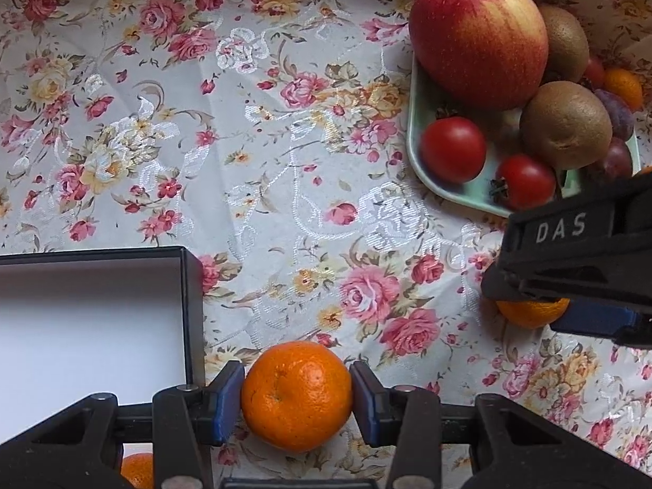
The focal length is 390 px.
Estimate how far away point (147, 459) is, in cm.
14.8
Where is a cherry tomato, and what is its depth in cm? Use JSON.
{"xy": [452, 145], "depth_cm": 17.1}
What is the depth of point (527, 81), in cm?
15.2
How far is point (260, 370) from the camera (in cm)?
13.7
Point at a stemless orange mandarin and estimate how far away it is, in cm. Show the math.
Position in the image: (297, 390)
Edges: (253, 364), (341, 426)
Apparent span = sqrt((341 - 253)^2 + (426 - 364)^2) = 108 px
Actual span ≈ 3.8 cm
Depth = focal length * actual span / apparent span = 390 * 3.8 / 108 = 13.7 cm
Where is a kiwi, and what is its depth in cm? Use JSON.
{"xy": [563, 126], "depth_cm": 14.8}
